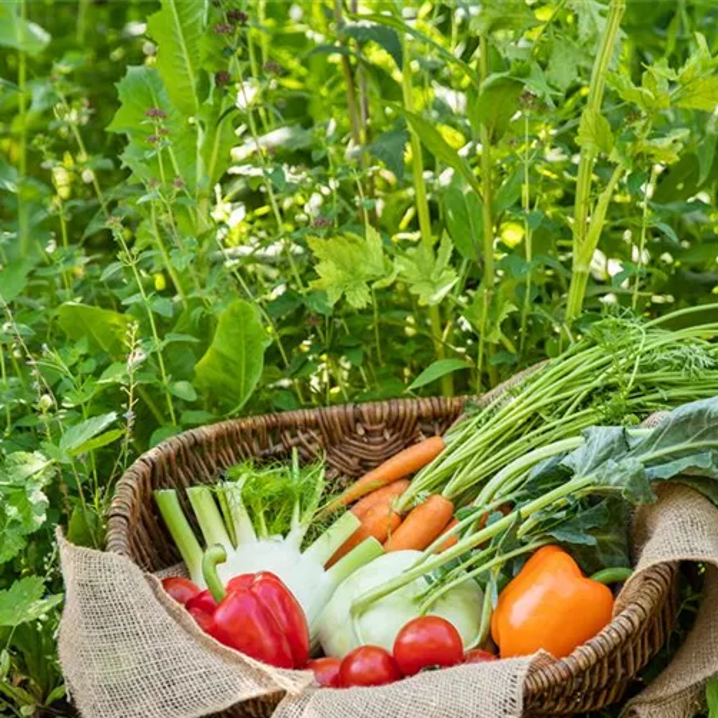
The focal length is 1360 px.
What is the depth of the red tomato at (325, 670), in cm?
274.2
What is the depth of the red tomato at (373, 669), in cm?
269.7
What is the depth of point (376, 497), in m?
3.27
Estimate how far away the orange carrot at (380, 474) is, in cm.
331.8
